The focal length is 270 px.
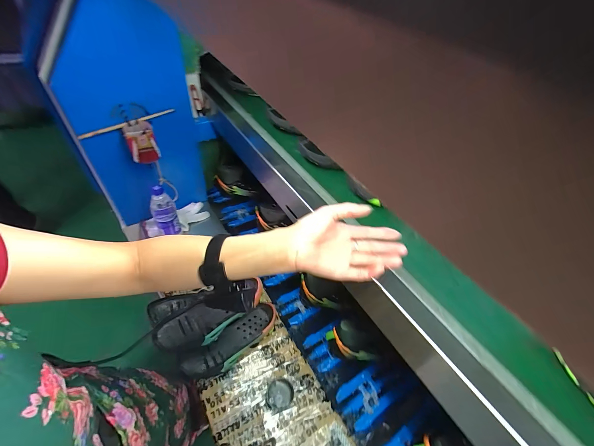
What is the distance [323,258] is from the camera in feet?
1.110

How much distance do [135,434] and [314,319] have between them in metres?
0.643

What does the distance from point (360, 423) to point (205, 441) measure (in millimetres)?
793

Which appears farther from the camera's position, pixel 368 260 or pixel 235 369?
pixel 235 369

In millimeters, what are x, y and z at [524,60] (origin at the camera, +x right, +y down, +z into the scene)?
(286, -204, 335)

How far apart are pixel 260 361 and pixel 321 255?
44.0 cm

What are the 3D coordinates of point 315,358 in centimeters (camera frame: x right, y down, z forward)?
(4.9, 35.2, 69.4)

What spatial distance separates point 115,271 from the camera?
32.2cm

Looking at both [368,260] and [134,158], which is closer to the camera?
[368,260]

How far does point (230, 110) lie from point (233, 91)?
9.3 centimetres

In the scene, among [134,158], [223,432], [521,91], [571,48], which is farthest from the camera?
[134,158]

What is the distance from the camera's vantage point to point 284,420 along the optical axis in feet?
1.858

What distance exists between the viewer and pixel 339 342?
64.4cm

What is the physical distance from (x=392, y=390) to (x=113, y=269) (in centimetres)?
68.5

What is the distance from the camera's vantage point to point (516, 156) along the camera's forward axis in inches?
17.62

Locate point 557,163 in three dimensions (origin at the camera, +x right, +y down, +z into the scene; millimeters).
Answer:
(418, -95, 429)

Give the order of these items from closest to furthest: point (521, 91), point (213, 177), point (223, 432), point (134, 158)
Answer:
point (521, 91)
point (223, 432)
point (134, 158)
point (213, 177)

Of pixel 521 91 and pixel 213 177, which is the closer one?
pixel 521 91

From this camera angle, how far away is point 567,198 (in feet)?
1.475

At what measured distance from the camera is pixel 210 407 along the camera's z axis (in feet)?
1.859

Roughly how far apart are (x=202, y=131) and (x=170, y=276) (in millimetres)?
596

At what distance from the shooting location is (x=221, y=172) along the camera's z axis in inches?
38.25

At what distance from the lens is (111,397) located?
0.377 m
